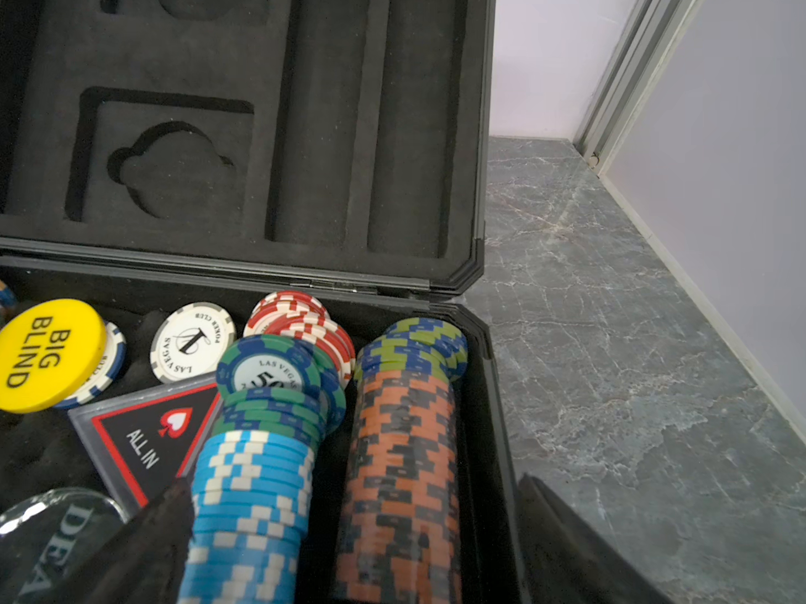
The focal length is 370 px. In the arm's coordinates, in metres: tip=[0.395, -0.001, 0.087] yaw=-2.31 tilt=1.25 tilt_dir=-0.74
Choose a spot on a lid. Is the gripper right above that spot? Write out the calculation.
Lid: pixel (251, 128)
Spot straight below the gripper: (351, 518)
Gap right in the picture ≈ -0.056 m
Gap up in the picture ≈ 0.160 m
Picture right, in the arm's axes = (cos(yaw), sin(yaw)) = (cos(-2.31), sin(-2.31)) = (-0.674, -0.739)
Picture up, in the arm's axes = (-sin(yaw), cos(yaw)) = (0.739, -0.674)
Move = gap right · picture right + gap up · picture up = -0.056 · (-0.674, -0.739) + 0.160 · (0.739, -0.674) = (0.156, -0.066) m
Target = tip + move = (0.395, -0.001) + (0.156, -0.066) = (0.551, -0.067) m
Length of the move = √(0.156² + (-0.066)²) = 0.169 m
Lined up (within 0.02 m)? 0.169 ≥ 0.02, so no
